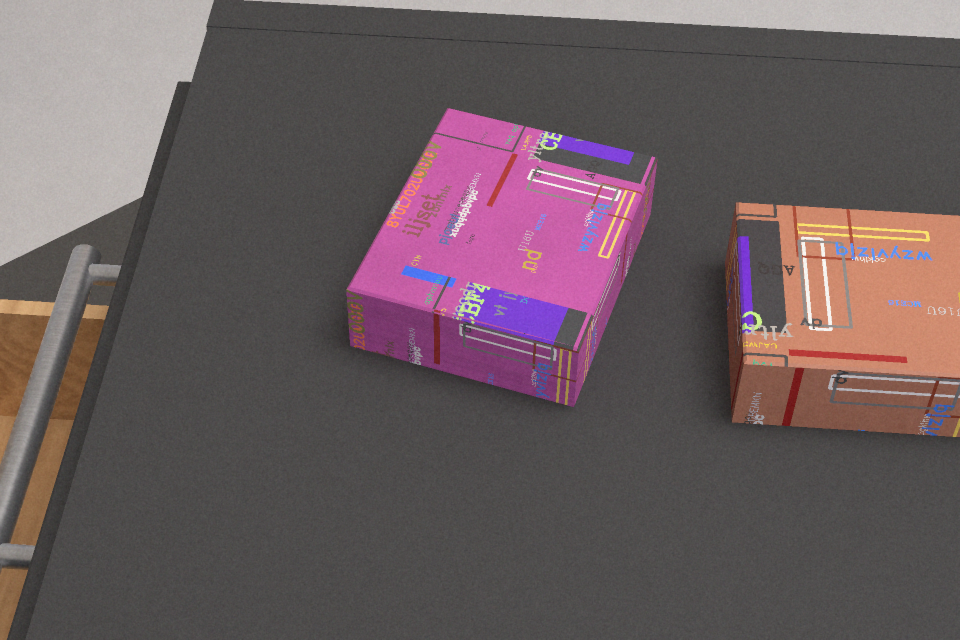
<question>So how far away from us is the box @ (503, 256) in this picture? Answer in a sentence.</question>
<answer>In camera coordinates, the box @ (503, 256) has a depth of 48.1 cm.</answer>
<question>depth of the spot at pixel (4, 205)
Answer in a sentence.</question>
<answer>The distance between the lens and the spot at pixel (4, 205) is 204.3 cm.</answer>
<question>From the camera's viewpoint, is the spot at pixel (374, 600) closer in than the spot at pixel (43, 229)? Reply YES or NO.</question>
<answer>YES</answer>
